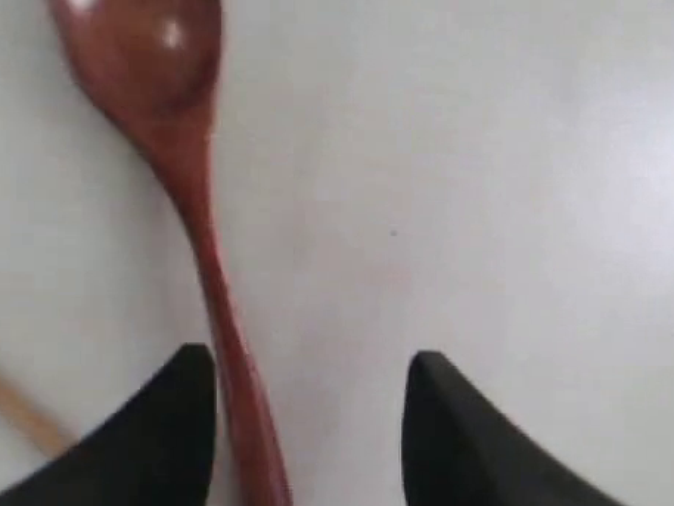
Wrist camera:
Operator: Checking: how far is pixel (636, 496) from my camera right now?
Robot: 30 centimetres
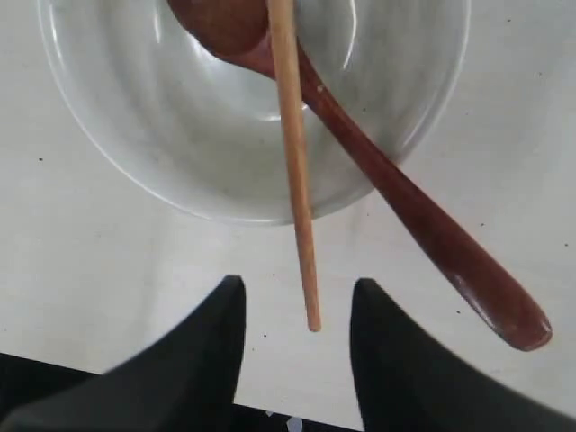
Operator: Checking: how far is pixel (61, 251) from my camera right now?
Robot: 24 centimetres
